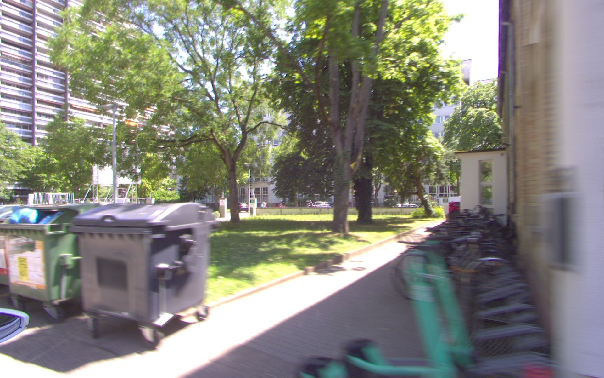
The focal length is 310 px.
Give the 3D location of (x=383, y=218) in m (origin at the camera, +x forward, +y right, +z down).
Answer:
(23.80, 6.24, 1.76)

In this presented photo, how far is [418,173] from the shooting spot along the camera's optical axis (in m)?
23.2

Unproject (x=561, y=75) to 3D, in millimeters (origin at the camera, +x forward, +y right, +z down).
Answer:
(2345, 1969, -866)

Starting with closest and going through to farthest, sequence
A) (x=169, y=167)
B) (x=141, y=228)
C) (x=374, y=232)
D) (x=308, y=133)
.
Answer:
(x=141, y=228)
(x=374, y=232)
(x=308, y=133)
(x=169, y=167)

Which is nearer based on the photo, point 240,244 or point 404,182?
point 240,244

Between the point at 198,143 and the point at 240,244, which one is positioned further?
the point at 198,143

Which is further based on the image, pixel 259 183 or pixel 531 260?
pixel 259 183

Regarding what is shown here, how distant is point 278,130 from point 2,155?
38106 millimetres

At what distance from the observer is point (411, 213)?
29138mm

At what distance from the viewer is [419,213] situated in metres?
25.1

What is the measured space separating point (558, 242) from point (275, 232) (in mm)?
9989

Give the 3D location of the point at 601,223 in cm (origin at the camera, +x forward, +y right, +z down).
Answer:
(172, 167, 15)

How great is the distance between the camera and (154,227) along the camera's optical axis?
303cm

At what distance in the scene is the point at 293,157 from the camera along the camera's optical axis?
19717mm

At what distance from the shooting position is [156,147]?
52.1 ft

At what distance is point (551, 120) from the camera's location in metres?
3.84

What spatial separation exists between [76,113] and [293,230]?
37.0ft

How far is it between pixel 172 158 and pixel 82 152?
4.88 meters

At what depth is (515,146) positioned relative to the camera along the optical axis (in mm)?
10177

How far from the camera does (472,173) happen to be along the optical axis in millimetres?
15359

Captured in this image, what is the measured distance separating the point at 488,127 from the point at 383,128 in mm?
21086

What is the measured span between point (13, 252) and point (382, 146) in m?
16.5

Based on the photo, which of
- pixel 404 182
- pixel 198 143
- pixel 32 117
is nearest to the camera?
pixel 198 143
